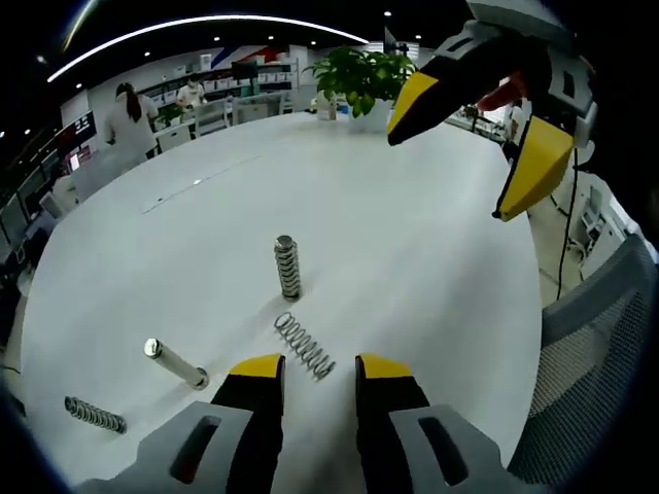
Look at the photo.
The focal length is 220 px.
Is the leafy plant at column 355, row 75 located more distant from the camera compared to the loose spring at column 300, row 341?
yes

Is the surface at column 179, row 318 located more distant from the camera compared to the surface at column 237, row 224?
no

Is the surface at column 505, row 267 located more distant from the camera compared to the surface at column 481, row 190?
no

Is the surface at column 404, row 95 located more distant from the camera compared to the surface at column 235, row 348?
no

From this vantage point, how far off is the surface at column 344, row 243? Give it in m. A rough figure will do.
0.22 m

